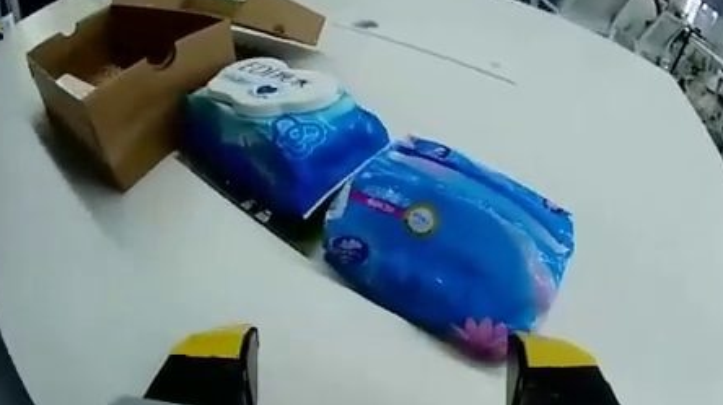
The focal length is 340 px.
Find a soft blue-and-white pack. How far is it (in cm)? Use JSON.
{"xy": [435, 235], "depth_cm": 17.6}
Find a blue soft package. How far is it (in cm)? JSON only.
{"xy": [272, 126], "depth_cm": 20.4}
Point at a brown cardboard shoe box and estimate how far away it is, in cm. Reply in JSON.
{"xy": [160, 41], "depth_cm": 32.0}
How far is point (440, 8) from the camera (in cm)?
64.0
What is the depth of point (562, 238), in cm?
17.5
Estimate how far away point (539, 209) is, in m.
0.186
